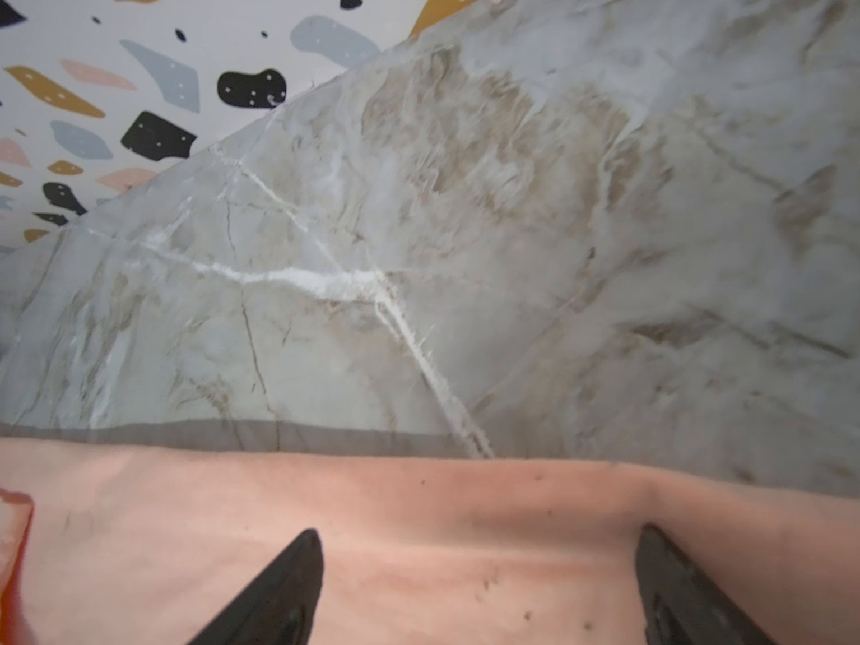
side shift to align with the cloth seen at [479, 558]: right by 1 mm
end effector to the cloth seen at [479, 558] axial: 12 mm
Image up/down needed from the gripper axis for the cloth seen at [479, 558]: down
